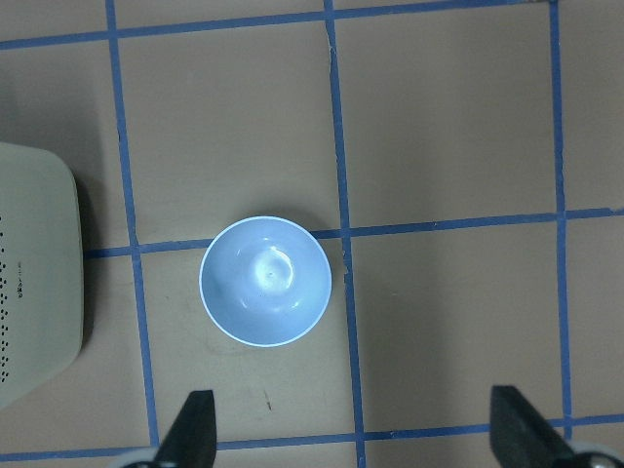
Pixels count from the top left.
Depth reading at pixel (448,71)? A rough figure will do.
0.49 m.
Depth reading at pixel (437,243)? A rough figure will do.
0.50 m.
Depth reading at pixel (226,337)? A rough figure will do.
0.52 m.
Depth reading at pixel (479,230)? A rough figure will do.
0.50 m.
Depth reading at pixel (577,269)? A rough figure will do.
0.50 m.
